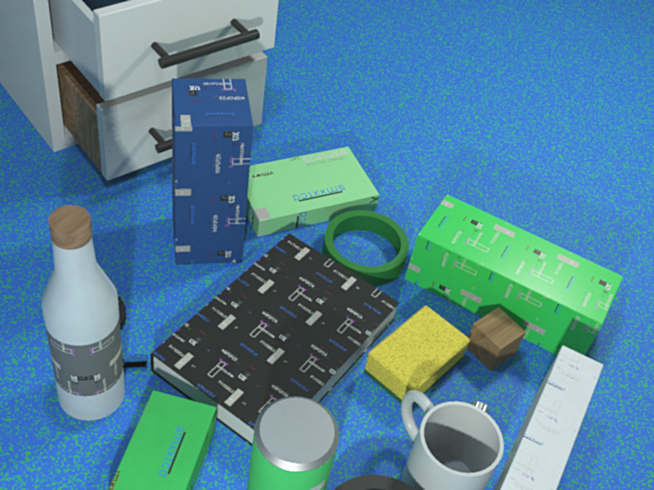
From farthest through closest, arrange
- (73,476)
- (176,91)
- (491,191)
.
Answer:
(491,191) > (176,91) > (73,476)

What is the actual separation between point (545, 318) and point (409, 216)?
216 mm

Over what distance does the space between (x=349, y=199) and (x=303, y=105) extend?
0.206 metres

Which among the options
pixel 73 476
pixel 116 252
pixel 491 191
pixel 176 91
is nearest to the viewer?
pixel 73 476

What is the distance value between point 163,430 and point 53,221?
0.216 metres

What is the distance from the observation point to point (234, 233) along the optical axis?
906 millimetres

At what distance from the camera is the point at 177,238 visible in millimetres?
896

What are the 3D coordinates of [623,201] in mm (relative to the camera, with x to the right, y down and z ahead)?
(372, -55, 1090)

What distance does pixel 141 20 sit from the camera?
2.775 ft

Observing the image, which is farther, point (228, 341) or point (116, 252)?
point (116, 252)

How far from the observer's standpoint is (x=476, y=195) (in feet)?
3.486

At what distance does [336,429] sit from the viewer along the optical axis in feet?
2.221

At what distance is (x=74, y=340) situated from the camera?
2.300 ft

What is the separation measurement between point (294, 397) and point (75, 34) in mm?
451

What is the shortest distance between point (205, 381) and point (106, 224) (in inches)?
9.87

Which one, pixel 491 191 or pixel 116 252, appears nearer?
pixel 116 252

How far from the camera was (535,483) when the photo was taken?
0.699 m

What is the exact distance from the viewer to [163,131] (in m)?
0.981

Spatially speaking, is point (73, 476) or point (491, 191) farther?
point (491, 191)

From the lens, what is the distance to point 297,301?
0.876 m

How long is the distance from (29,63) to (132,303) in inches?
12.00

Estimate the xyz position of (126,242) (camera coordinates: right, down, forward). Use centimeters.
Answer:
(-21.7, -0.2, 94.0)

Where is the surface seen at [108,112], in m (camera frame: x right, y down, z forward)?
(-0.229, -0.139, 0.911)
